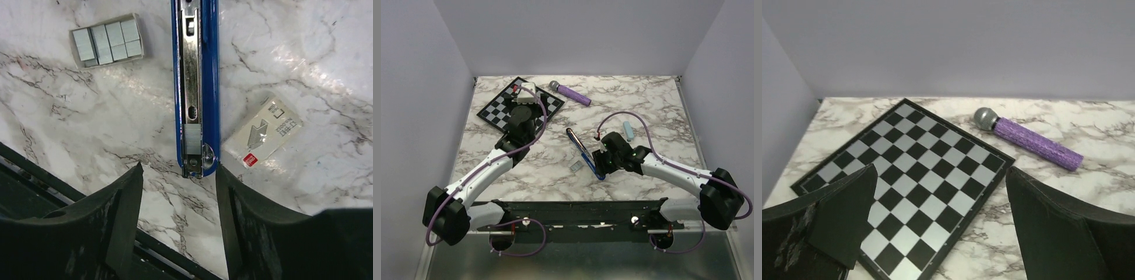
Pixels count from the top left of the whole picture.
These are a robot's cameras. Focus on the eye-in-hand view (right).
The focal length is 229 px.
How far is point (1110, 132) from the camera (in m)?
0.522
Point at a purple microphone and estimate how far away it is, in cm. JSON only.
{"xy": [1029, 140], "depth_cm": 47.3}
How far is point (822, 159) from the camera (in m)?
0.499
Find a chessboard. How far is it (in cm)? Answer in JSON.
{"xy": [925, 145], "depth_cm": 49.1}
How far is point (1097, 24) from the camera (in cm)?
44.8
